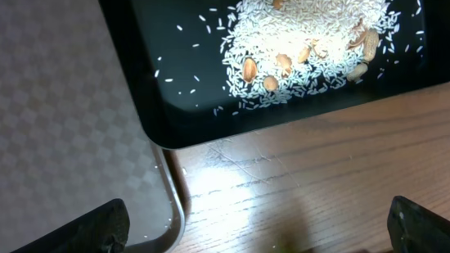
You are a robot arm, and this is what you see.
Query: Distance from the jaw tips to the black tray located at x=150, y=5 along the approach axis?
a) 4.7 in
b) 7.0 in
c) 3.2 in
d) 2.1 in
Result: b
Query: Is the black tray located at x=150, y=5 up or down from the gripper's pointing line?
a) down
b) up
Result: b
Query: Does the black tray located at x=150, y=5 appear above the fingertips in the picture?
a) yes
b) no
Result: a
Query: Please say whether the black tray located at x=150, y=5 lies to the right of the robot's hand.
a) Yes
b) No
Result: b
